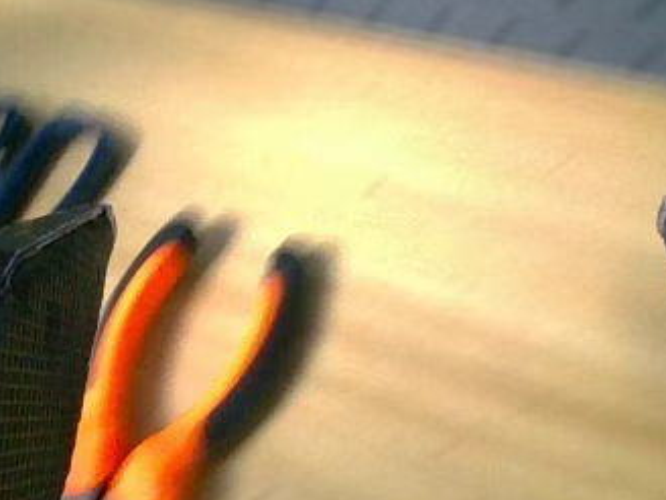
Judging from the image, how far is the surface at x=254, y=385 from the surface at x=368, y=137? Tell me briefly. Looks like 3.4 in.
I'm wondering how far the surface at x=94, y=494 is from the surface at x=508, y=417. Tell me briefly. 4.1 in
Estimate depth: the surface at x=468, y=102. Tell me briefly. 9.9 in, roughly.
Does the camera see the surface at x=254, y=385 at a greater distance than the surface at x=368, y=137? no
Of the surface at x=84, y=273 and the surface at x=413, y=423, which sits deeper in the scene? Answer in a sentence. That's the surface at x=413, y=423.
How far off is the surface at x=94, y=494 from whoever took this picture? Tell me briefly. About 8.1 in from the camera.
